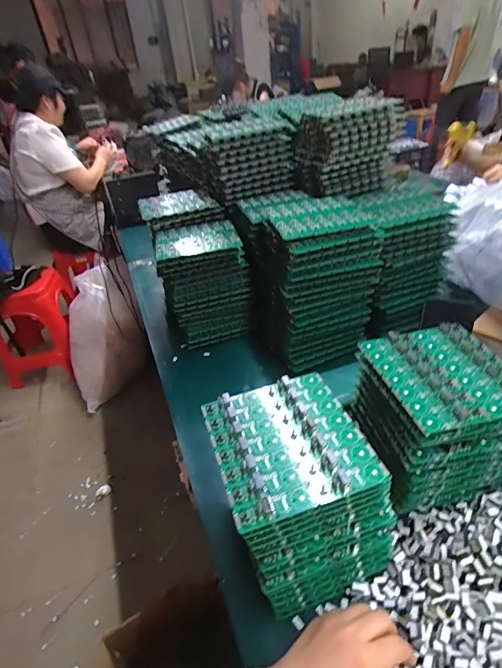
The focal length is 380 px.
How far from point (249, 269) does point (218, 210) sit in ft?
0.513

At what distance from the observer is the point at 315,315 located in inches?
24.75

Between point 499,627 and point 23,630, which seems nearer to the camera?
point 499,627

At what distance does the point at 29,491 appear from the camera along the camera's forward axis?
132.9cm

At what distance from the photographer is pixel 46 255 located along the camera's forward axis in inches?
81.65

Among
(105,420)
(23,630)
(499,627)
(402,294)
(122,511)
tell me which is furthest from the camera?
(105,420)

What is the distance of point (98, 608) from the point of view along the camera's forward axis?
3.300 feet

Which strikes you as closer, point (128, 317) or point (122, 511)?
point (122, 511)

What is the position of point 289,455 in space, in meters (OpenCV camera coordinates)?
(0.036, 0.113, 0.355)

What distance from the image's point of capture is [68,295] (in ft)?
6.008

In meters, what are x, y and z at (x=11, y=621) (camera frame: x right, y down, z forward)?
(-0.626, 0.754, 0.991)

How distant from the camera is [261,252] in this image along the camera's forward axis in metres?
0.696

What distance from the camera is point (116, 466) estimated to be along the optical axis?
136.4 cm

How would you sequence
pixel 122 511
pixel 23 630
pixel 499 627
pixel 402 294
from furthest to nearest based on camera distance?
1. pixel 122 511
2. pixel 23 630
3. pixel 402 294
4. pixel 499 627

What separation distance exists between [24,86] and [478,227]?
6.602ft

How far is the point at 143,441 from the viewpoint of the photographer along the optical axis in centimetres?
141.8

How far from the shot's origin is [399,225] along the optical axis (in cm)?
61.8

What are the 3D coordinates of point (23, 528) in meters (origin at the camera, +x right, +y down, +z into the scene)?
(-0.707, 0.608, 1.187)

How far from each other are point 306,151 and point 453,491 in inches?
25.62

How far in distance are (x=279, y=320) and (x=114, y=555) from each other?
90.8cm

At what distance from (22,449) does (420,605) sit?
1.538 m

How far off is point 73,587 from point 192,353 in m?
0.815

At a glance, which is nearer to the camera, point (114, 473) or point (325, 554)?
point (325, 554)
